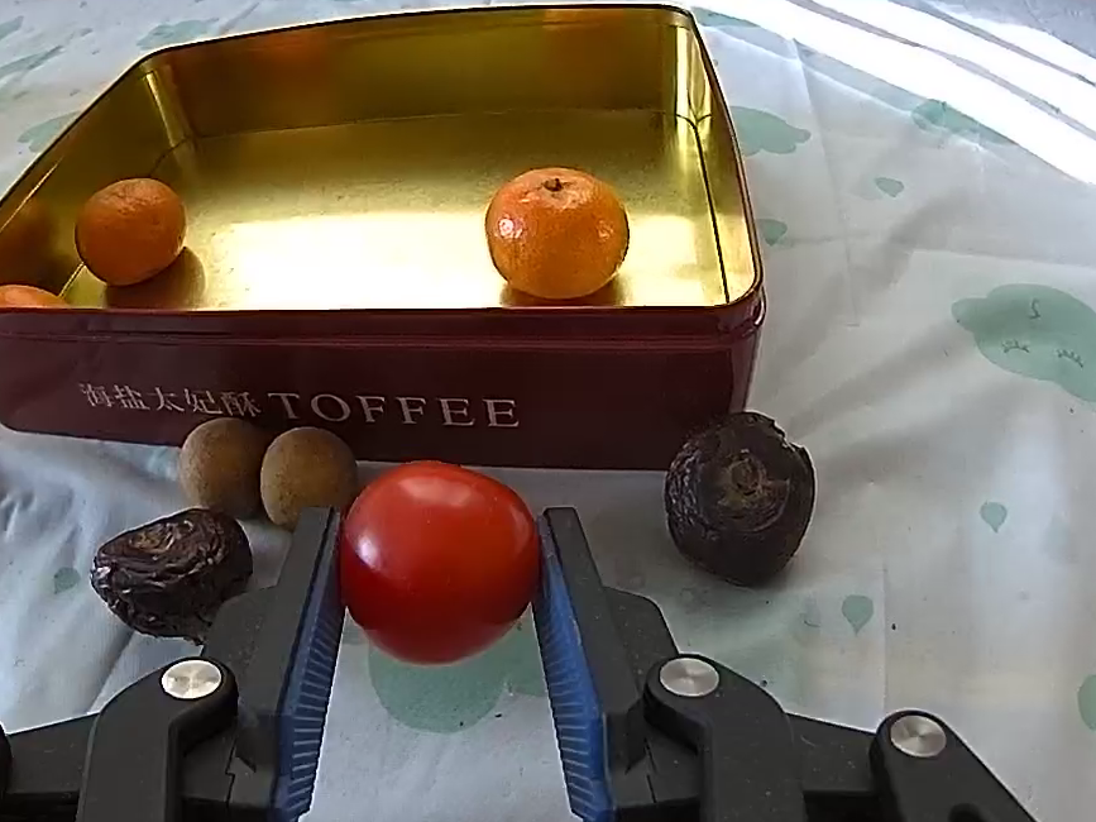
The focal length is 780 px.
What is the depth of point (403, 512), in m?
0.109
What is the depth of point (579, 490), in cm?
18.3
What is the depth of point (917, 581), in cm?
14.6
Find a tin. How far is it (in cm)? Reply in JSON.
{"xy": [365, 402], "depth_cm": 18.2}
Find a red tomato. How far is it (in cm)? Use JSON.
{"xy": [438, 559], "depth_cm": 10.4}
